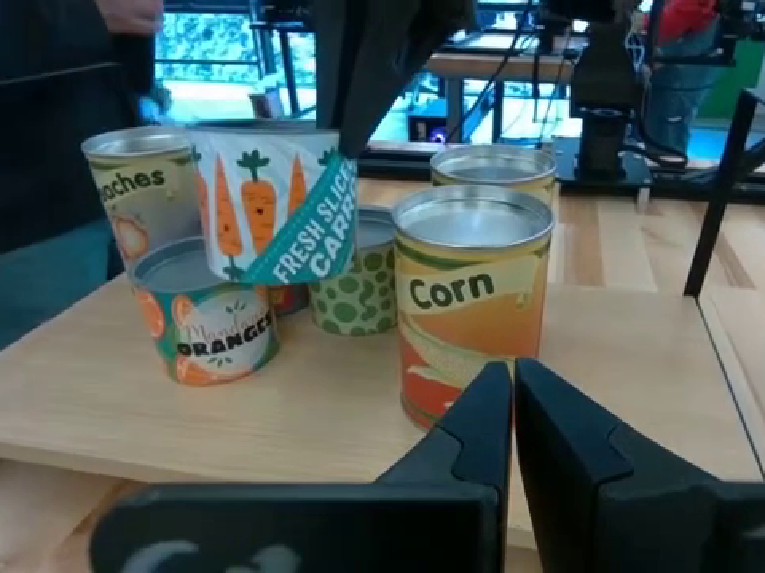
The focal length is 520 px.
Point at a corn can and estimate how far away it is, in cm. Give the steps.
Pixel: (472, 303)
Edges: (398, 308), (544, 303)
Size in pixels = sqrt((544 - 398)^2 + (308 - 303)^2) = 146 px
Actual size: about 6.1 cm
Distance from the camera = focal length * actual size / size in pixels = 520 * 6.1 / 146 = 21.7 cm
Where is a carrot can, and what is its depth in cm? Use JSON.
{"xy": [268, 209], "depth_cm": 18.5}
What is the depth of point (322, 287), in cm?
29.3
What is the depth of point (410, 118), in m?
2.62
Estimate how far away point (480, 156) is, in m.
0.29
